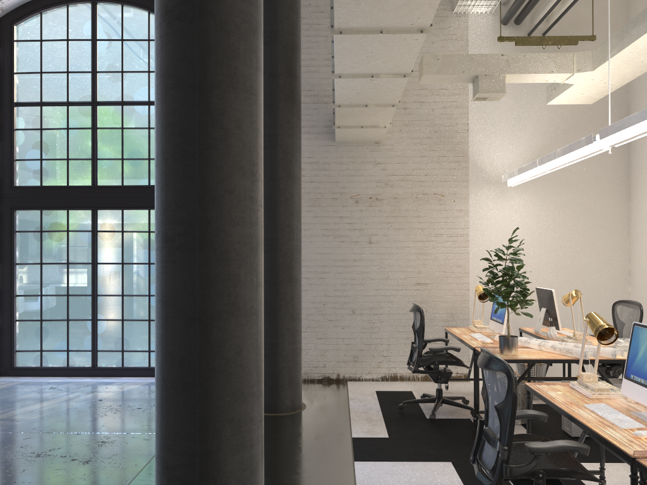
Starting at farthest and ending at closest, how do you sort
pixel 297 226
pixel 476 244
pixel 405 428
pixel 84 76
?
pixel 84 76 → pixel 476 244 → pixel 297 226 → pixel 405 428

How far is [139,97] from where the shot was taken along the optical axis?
742 centimetres

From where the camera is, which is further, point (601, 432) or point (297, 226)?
point (297, 226)

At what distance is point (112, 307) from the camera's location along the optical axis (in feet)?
24.3

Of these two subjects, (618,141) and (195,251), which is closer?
(195,251)

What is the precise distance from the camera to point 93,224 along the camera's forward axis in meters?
7.39

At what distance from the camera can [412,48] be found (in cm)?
384

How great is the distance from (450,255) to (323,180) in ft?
6.05

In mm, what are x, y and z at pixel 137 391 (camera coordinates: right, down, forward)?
(-2179, 1641, 6561)

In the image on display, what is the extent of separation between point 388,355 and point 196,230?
16.1 ft

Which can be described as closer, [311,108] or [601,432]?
[601,432]

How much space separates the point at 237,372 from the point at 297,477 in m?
1.80

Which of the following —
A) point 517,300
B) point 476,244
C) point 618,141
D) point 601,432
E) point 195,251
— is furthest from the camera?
point 476,244

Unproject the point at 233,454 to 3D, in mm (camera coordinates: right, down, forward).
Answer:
(-412, 931, 2565)

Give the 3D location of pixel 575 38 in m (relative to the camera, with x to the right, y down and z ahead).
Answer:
(3.03, -2.56, 6.73)

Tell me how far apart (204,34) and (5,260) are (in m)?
6.17

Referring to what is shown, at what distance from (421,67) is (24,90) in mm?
5546

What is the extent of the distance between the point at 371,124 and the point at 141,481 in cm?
410

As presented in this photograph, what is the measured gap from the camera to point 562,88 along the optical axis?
5239 mm

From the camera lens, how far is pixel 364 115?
568 centimetres

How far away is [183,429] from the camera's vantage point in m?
2.53

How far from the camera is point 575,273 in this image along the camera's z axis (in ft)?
22.8

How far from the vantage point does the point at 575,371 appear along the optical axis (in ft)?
22.8
